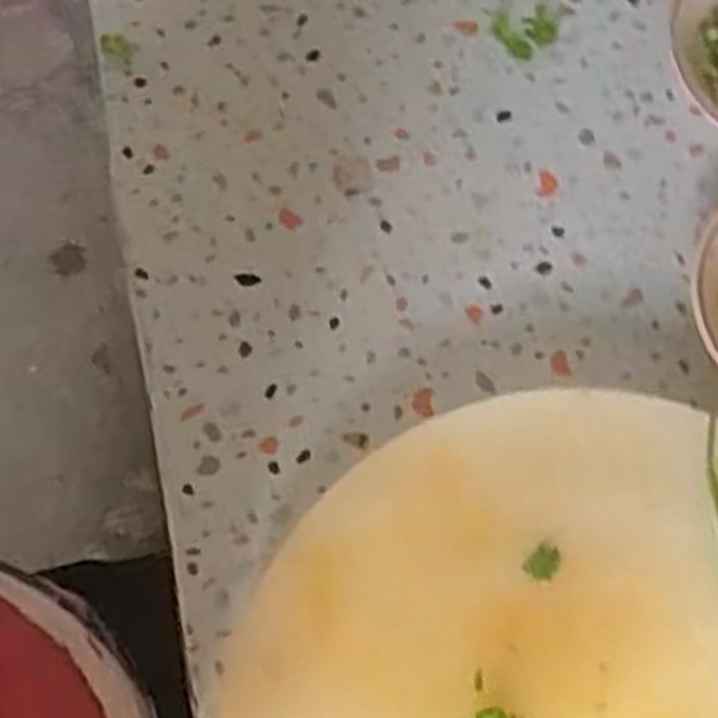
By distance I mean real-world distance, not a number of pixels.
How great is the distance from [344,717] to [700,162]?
0.43m

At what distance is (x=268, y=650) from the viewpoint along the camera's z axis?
1.998 ft

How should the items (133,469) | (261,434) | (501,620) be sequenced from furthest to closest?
1. (133,469)
2. (261,434)
3. (501,620)

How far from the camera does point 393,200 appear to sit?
711 millimetres

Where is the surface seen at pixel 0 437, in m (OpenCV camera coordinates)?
(-0.486, 0.105, 1.451)

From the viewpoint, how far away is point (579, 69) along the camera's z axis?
72.6 cm

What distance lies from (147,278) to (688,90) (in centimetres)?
39.7

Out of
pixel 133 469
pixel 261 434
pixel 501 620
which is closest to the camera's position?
pixel 501 620

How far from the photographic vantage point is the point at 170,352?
69.7cm

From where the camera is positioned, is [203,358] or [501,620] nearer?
[501,620]

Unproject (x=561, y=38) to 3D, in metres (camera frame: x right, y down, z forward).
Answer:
(0.145, -0.229, 0.729)

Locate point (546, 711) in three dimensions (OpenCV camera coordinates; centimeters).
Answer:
(10.2, 19.1, 57.8)

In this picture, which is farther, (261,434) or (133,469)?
(133,469)

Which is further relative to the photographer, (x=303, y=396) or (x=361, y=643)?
(x=303, y=396)

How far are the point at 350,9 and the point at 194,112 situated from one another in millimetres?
135

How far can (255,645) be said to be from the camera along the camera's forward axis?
61.3cm

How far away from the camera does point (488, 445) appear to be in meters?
0.62

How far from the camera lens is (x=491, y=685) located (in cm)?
58.4

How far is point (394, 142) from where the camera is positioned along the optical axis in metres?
0.72

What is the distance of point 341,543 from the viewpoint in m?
0.62

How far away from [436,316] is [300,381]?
0.326ft

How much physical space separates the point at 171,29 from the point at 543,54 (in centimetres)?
26.7
